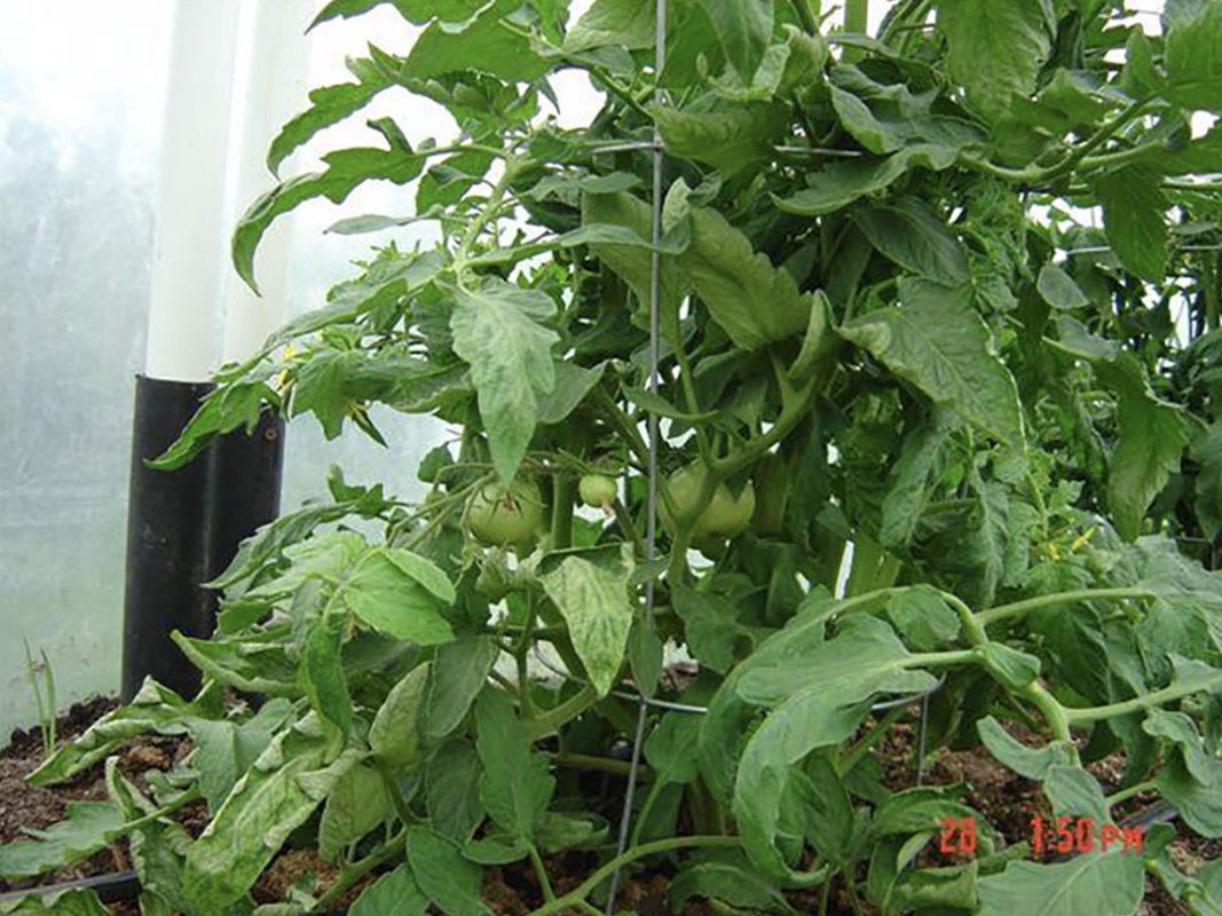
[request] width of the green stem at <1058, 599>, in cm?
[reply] around 0.8 cm
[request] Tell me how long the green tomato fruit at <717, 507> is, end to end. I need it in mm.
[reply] around 60 mm
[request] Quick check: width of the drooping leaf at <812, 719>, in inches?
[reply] around 2.6 in
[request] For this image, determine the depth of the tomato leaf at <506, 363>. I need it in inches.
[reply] around 41.9 in
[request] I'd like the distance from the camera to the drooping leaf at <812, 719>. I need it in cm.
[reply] around 109.2 cm
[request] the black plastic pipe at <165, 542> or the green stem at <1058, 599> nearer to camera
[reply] the green stem
